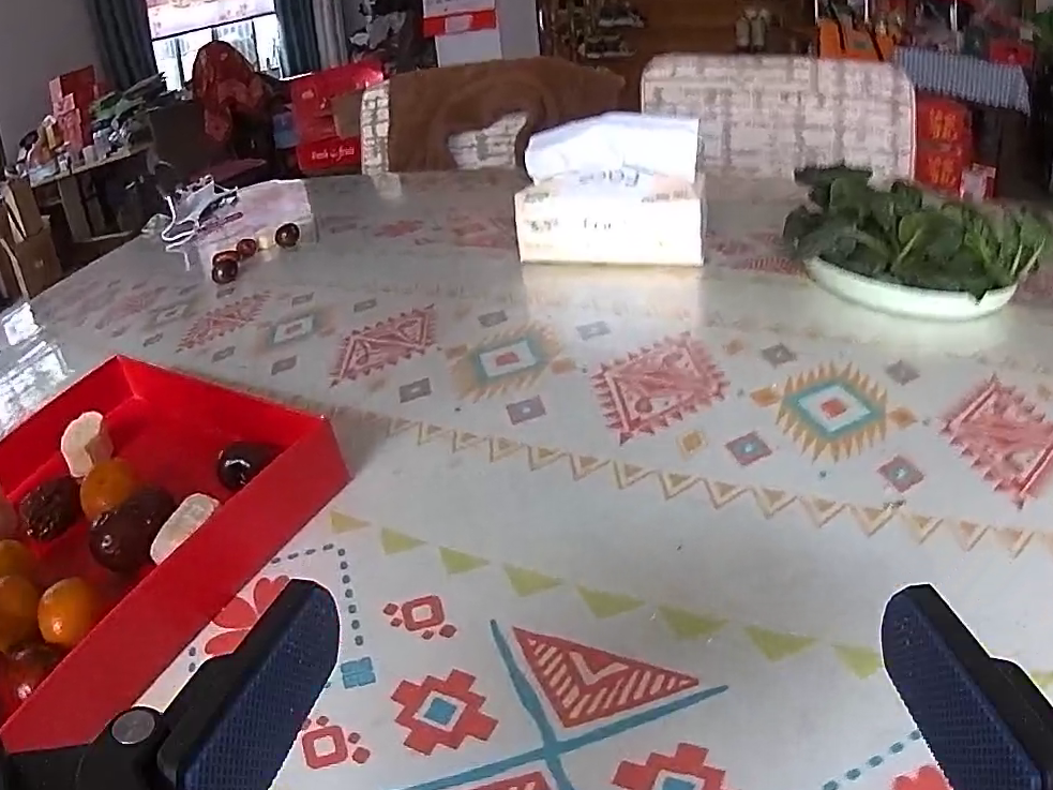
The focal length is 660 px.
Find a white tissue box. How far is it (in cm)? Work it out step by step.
Location: (604, 219)
Endpoints: (516, 216), (703, 219)
Size in the image = √((703 - 516)² + (219 - 216)²) = 187 px
Physical size ≈ 13.8 cm
Depth = focal length · physical size / size in the image = 660 · 13.8 / 187 = 48.7 cm
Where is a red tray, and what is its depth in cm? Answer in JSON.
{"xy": [169, 422], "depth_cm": 34.2}
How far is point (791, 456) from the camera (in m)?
0.29
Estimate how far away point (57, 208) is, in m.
3.08
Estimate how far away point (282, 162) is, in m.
3.30
